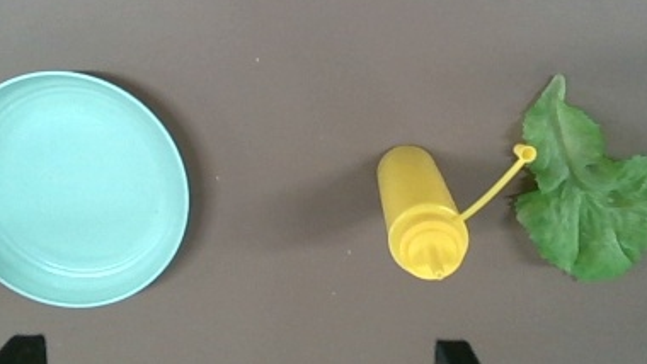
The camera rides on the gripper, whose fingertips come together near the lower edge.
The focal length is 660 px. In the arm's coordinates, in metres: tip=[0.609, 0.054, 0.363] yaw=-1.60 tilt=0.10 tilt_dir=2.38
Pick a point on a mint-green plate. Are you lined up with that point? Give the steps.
Mint-green plate: at (65, 172)
Going straight down, the gripper lands at: (301, 103)
Gap right in the image ≈ -0.194 m
Gap up in the image ≈ -0.056 m
Image right, in the arm's axes = (cos(yaw), sin(yaw)) = (cos(-1.60), sin(-1.60)) = (-0.029, -1.000)
Image up, in the arm's axes = (-sin(yaw), cos(yaw)) = (1.000, -0.029)
Move = gap right × image right + gap up × image up = -0.194 × (-0.029, -1.000) + (-0.056) × (1.000, -0.029) = (-0.050, 0.196) m
Goal = tip + move = (0.609, 0.054) + (-0.050, 0.196) = (0.559, 0.250) m
Length of the move = √((-0.050)² + 0.196²) = 0.202 m
Lined up (within 0.02 m)? 0.202 ≥ 0.02, so no
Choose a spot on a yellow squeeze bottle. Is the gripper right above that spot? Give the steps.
Yellow squeeze bottle: at (424, 221)
Going straight down, the gripper lands at: (301, 103)
Gap right in the image ≈ 0.076 m
Gap up in the image ≈ -0.046 m
Image right, in the arm's axes = (cos(yaw), sin(yaw)) = (cos(-1.60), sin(-1.60)) = (-0.029, -1.000)
Image up, in the arm's axes = (-sin(yaw), cos(yaw)) = (1.000, -0.029)
Move = gap right × image right + gap up × image up = 0.076 × (-0.029, -1.000) + (-0.046) × (1.000, -0.029) = (-0.048, -0.075) m
Goal = tip + move = (0.609, 0.054) + (-0.048, -0.075) = (0.561, -0.021) m
Length of the move = √((-0.048)² + (-0.075)²) = 0.089 m
Lined up (within 0.02 m)? 0.089 ≥ 0.02, so no
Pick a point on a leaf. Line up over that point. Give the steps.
Leaf: at (598, 210)
Going straight down, the gripper lands at: (301, 103)
Gap right in the image ≈ 0.233 m
Gap up in the image ≈ -0.085 m
Image right, in the arm's axes = (cos(yaw), sin(yaw)) = (cos(-1.60), sin(-1.60)) = (-0.029, -1.000)
Image up, in the arm's axes = (-sin(yaw), cos(yaw)) = (1.000, -0.029)
Move = gap right × image right + gap up × image up = 0.233 × (-0.029, -1.000) + (-0.085) × (1.000, -0.029) = (-0.092, -0.231) m
Goal = tip + move = (0.609, 0.054) + (-0.092, -0.231) = (0.517, -0.177) m
Length of the move = √((-0.092)² + (-0.231)²) = 0.249 m
Lined up already (within 0.02 m)? 0.249 ≥ 0.02, so no
